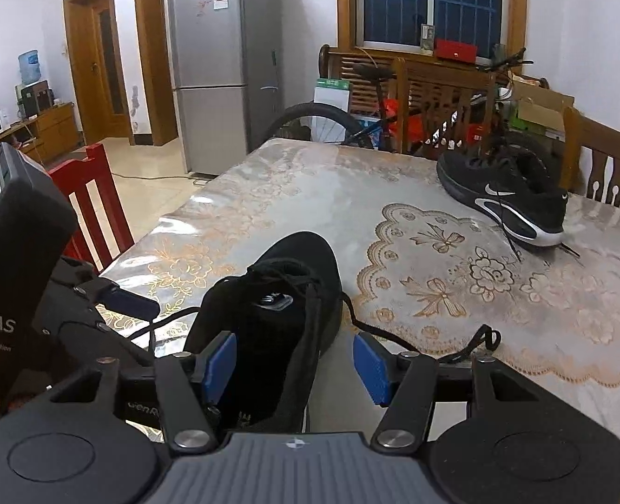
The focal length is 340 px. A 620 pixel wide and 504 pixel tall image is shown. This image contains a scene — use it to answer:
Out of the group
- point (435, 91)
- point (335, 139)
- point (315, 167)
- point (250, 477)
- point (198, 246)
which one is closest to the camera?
point (250, 477)

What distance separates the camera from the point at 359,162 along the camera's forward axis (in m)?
0.725

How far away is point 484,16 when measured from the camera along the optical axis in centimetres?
177.2

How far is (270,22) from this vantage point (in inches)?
76.45

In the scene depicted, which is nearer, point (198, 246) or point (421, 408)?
point (421, 408)

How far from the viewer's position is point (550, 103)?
1453 millimetres

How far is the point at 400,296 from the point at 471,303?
0.291ft

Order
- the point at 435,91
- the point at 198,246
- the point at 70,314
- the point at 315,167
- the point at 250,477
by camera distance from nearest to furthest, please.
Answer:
the point at 250,477, the point at 70,314, the point at 198,246, the point at 315,167, the point at 435,91

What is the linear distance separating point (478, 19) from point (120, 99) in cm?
336.8

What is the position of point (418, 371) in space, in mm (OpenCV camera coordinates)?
(28, 30, 81)

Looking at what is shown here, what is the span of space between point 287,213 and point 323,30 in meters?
2.119

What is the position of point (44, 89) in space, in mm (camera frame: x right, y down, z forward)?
(-2816, -1752, 2594)

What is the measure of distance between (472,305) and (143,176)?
103.80 inches

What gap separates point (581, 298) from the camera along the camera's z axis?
377 mm

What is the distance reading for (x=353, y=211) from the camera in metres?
0.554

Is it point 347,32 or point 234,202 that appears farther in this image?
point 347,32

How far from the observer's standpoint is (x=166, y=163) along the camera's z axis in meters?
2.623

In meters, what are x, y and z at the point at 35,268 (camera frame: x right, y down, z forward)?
(-0.093, 0.006, 0.091)

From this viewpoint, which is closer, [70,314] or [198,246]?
[70,314]

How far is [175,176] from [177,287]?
2250mm

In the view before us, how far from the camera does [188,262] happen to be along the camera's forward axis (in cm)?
44.6

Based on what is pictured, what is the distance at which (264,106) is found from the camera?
84.06 inches

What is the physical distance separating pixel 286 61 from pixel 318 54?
0.247 metres
